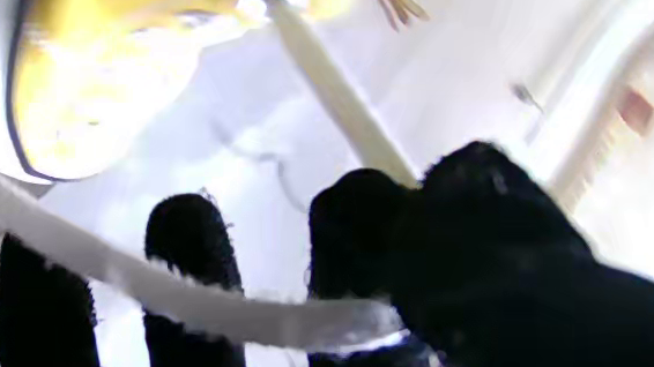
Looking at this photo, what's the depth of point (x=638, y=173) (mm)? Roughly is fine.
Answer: about 800 millimeters
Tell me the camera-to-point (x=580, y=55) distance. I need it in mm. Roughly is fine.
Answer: about 778 millimeters
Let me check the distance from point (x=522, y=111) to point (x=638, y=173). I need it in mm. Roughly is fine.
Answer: about 168 millimeters
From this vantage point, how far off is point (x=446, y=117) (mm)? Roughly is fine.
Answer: about 680 millimeters
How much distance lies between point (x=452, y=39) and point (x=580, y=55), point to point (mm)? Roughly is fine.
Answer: about 165 millimeters
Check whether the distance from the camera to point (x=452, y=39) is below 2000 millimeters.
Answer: yes
